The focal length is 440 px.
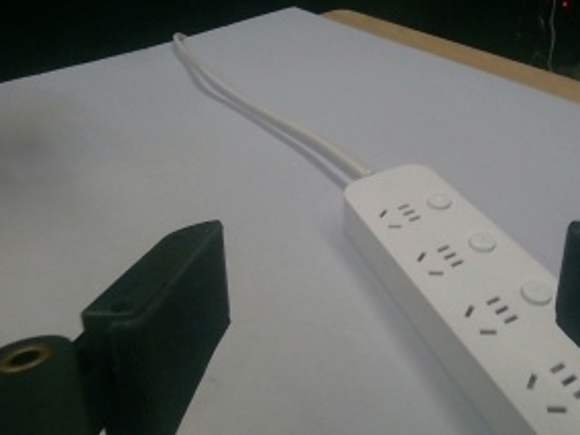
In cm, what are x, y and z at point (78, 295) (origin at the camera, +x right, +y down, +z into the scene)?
(-12.6, 4.7, 28.4)

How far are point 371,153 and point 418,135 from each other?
52mm

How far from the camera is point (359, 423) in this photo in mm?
203

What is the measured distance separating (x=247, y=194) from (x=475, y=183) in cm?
17.7

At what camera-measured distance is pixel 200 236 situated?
0.090m

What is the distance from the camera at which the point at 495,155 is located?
14.00 inches

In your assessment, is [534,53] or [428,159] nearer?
[428,159]

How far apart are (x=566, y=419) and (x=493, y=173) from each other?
8.62 inches

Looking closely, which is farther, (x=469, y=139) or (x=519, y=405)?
(x=469, y=139)

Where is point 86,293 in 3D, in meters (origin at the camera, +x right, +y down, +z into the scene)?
(-0.122, 0.046, 0.285)

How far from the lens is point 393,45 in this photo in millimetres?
564

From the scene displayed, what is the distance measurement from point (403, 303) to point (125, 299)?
0.195 meters

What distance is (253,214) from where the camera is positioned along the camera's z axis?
32.7 cm

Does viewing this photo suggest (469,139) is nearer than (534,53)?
Yes

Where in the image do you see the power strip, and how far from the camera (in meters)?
(473, 287), 0.215 meters

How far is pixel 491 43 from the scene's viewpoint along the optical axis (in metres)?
1.780

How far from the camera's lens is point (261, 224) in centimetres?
31.8

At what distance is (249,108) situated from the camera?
44.1 cm
